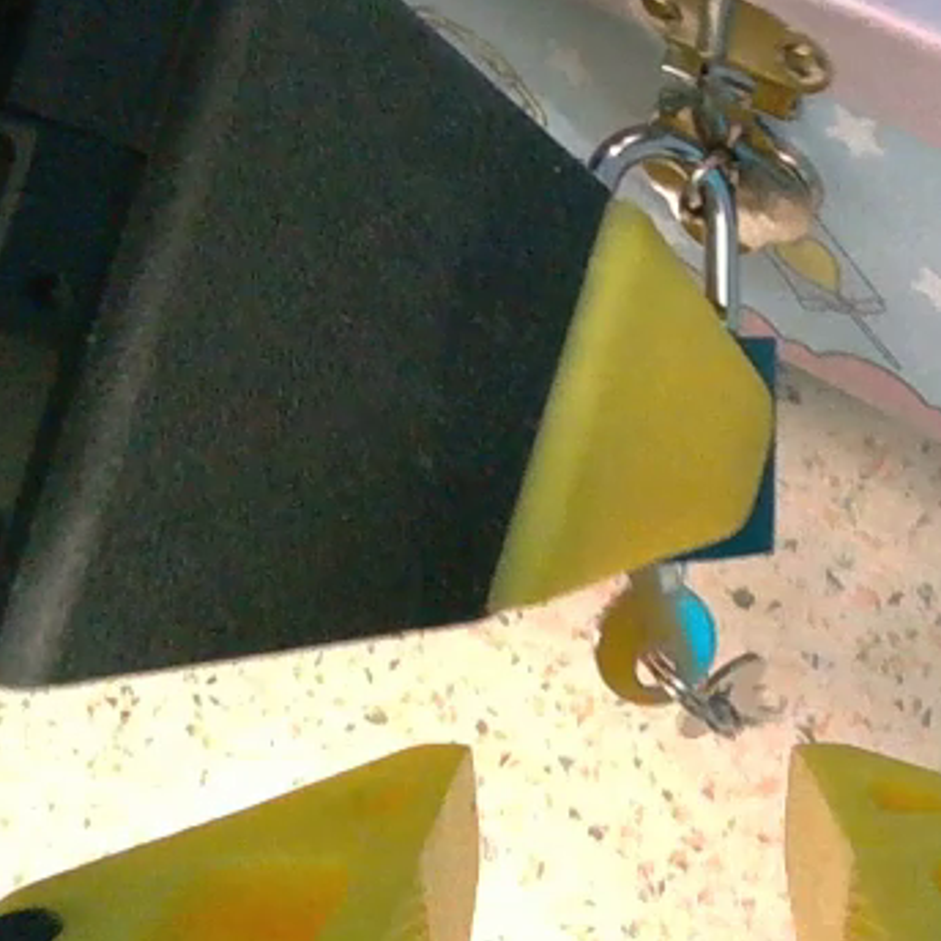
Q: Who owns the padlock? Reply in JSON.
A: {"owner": null, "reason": "can't tell from the photo"}
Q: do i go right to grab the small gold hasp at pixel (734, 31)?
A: yep
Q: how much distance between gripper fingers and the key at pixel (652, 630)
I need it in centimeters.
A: approximately 2.7 centimetres
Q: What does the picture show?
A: A close-up of a locked metal latch with a key hanging below it, a large black and yellow object in front, and yellow gripper fingers at the bottom over a speckled surface.
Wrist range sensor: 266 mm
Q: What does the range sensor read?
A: The wrist range sensor reads 266 mm.
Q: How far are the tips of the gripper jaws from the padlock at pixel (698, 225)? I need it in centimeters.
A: approximately 6.4 centimetres
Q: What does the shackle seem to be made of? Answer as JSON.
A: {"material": "metal"}
